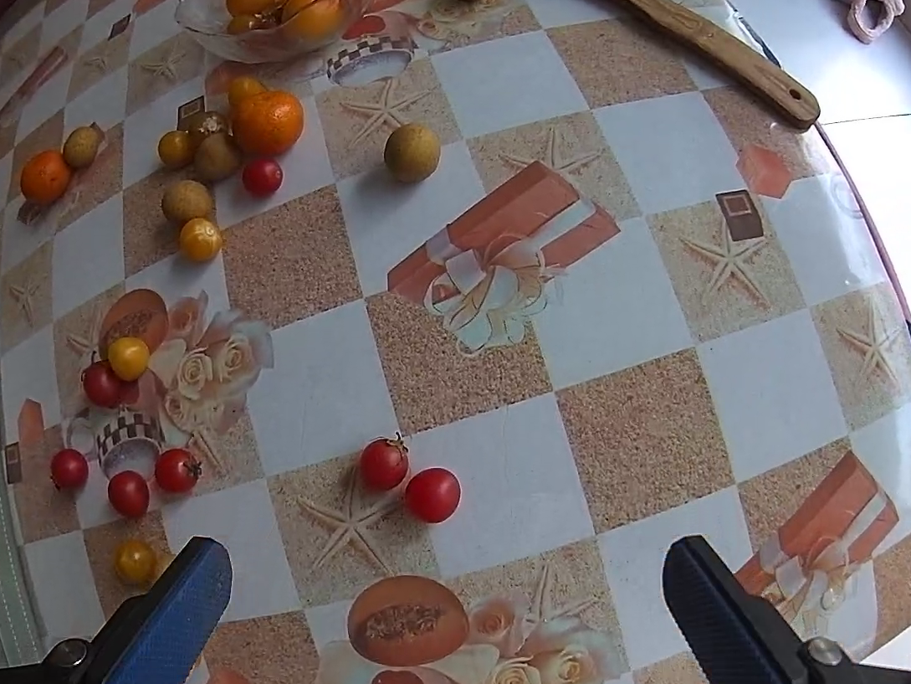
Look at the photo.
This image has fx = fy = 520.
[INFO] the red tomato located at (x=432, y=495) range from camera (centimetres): 19.7
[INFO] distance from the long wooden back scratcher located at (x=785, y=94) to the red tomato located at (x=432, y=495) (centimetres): 27.7
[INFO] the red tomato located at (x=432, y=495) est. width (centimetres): 2.1
